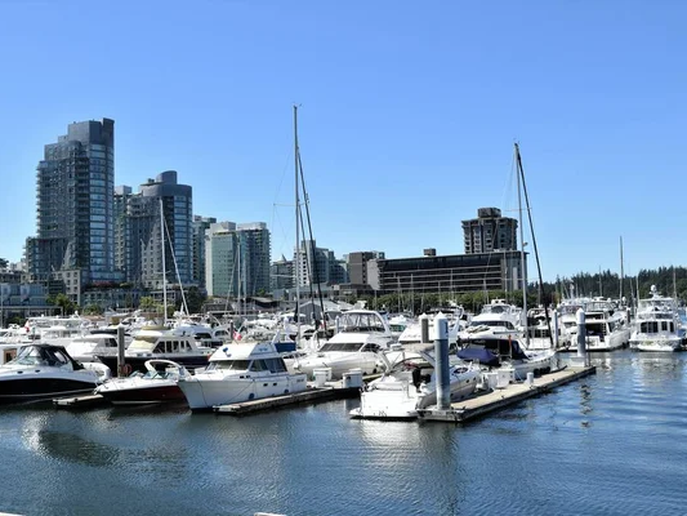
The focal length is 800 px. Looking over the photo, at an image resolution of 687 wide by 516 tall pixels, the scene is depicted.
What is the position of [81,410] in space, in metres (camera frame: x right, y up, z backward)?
(-12.08, -7.06, -36.88)

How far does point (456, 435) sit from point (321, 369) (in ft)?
48.7

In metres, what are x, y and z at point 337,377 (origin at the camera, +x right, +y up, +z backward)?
(-0.36, -6.66, -44.44)

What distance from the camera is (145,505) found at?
20022mm

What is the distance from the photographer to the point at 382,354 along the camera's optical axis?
39419 mm

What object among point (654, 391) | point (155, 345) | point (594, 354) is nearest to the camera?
point (654, 391)

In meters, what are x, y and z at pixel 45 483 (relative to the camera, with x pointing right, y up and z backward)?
(-8.49, -6.42, -22.78)

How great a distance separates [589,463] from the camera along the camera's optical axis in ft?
75.7

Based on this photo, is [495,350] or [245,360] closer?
[245,360]

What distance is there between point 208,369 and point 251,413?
363 centimetres

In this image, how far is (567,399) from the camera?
37.1m

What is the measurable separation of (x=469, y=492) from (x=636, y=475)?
4916mm

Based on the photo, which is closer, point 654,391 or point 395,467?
point 395,467

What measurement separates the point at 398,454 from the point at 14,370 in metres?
24.3

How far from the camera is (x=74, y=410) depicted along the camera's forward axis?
121ft

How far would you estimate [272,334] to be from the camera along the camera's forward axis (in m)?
72.9

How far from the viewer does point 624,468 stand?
2234 cm

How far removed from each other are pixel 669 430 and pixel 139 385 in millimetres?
23317

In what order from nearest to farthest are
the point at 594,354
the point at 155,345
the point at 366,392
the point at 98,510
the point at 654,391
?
the point at 98,510, the point at 366,392, the point at 654,391, the point at 155,345, the point at 594,354

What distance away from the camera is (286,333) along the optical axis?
233 ft

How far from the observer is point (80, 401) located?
3813 centimetres

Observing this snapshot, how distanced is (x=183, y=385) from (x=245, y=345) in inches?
139

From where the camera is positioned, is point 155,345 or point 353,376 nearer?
point 353,376
